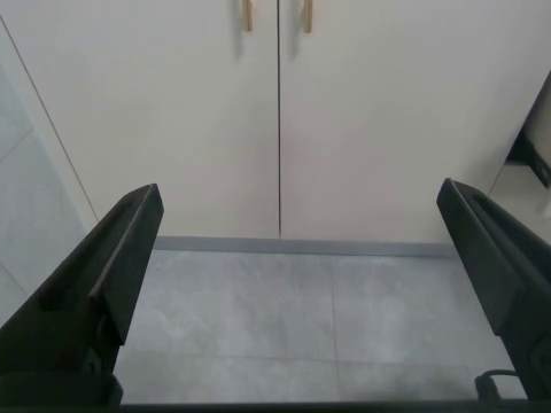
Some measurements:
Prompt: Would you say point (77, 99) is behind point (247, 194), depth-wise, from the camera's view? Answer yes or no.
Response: No.

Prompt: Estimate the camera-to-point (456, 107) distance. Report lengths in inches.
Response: The camera is separated from point (456, 107) by 23.5 inches.

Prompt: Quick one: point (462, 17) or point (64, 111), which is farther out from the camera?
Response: Between point (462, 17) and point (64, 111), the one that lies farther from the camera is point (64, 111).

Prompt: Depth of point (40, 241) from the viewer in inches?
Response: The distance from the camera to point (40, 241) is 26.5 inches.

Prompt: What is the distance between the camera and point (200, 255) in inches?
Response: The range from the camera to point (200, 255) is 37.7 inches.

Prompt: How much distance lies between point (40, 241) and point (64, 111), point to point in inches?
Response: The segment joining point (40, 241) and point (64, 111) has a length of 9.5 inches.

